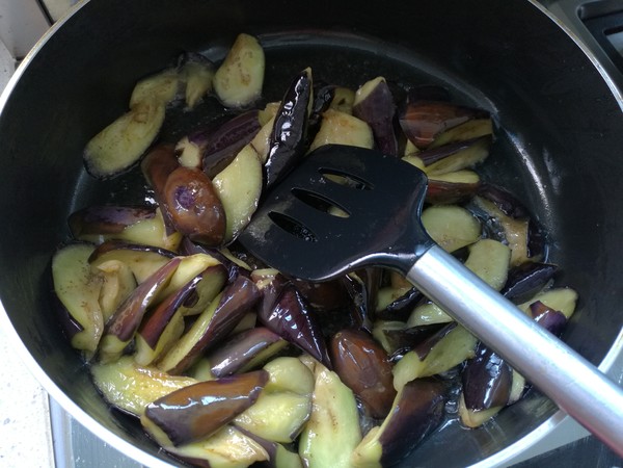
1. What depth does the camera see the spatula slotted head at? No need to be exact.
52 cm
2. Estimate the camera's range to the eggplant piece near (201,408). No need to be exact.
45 cm
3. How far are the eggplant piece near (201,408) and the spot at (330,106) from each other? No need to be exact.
20 cm
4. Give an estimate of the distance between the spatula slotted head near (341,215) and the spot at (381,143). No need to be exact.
6 cm
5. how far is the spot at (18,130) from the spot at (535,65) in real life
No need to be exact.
29 cm
